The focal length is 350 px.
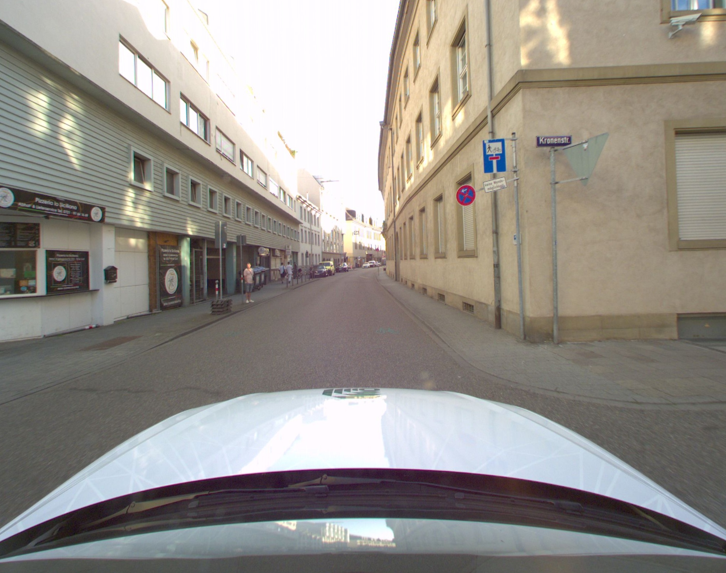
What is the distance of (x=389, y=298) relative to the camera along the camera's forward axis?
15.3 m

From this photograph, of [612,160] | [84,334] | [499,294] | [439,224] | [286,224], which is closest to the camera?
[612,160]

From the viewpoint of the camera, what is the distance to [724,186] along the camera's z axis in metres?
6.89

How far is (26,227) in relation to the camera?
26.1 feet

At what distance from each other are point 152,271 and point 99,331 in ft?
13.2

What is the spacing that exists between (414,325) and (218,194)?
1337 centimetres

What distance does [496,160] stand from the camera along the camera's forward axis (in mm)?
6548

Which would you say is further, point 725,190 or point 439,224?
point 439,224

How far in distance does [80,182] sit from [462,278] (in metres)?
10.7

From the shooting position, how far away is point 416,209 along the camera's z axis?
17.0 meters

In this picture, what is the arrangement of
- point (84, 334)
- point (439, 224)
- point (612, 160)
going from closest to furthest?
1. point (612, 160)
2. point (84, 334)
3. point (439, 224)

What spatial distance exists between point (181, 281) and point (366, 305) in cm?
795

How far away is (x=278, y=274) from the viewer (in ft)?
106

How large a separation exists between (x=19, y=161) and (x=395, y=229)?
24145 mm

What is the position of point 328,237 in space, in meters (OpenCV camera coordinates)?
(-6.45, -8.95, 62.91)

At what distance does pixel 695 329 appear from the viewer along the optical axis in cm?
703

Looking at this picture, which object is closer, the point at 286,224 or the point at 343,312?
the point at 343,312

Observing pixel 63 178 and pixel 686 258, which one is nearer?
pixel 686 258

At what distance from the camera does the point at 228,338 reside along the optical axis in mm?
7701

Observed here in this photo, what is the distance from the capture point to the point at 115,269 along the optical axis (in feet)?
32.9

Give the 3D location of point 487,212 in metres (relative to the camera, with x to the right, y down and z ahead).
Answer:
(2.94, -1.77, 8.40)

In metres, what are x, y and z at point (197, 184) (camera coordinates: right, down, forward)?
(-7.51, -4.54, 15.15)

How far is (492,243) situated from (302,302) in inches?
336
